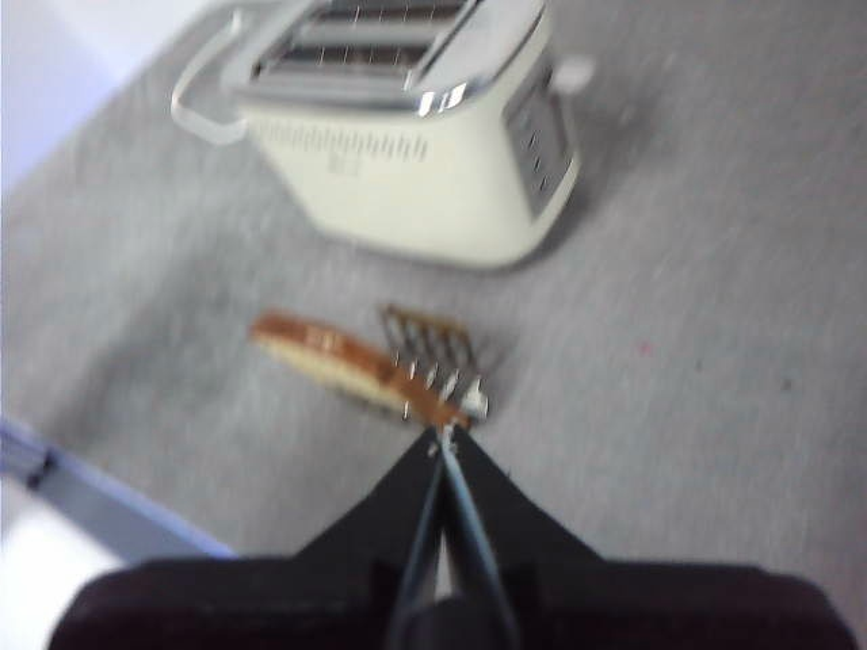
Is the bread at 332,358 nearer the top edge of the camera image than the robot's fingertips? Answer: yes
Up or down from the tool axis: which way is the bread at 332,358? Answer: down
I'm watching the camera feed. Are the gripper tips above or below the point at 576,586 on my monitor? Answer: above
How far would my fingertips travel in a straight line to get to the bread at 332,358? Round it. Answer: 9 inches
